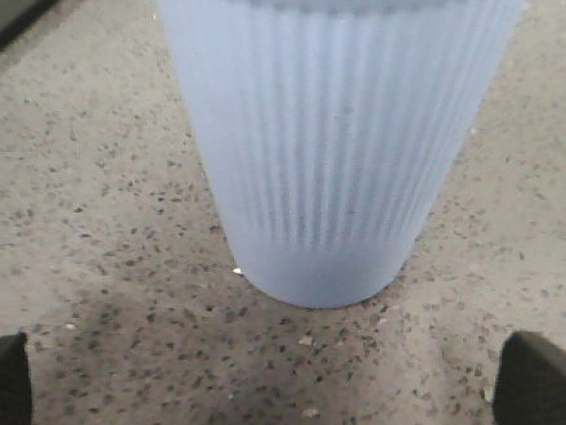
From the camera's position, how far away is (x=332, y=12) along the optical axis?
0.096m

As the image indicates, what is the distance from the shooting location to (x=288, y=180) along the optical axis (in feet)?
0.432

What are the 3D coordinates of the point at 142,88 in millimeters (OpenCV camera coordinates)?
(-57, -50, 252)

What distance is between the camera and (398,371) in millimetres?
168

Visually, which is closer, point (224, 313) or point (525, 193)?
point (224, 313)

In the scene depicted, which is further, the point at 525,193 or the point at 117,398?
the point at 525,193

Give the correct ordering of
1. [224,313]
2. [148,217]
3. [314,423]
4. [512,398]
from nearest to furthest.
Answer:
[512,398], [314,423], [224,313], [148,217]

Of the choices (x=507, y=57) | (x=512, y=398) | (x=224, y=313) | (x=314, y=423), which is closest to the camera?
(x=512, y=398)

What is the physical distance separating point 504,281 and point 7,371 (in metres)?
0.140

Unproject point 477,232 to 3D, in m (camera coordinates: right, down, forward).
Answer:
(0.062, 0.006, 0.201)

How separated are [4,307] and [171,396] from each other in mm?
58

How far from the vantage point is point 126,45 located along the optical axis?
27.2 centimetres

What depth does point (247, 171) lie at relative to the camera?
0.135m

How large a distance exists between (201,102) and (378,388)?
88 mm

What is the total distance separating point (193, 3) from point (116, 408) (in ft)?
0.345

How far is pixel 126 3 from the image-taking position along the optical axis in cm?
29.6

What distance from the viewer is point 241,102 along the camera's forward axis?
11.8cm

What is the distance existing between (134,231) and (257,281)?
48mm

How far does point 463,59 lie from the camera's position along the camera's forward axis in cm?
10.9

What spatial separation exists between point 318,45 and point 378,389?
0.099 metres

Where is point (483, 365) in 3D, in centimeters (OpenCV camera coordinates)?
(5.3, 4.1, 17.0)

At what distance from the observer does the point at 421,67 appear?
0.106 meters

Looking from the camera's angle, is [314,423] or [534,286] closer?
[314,423]
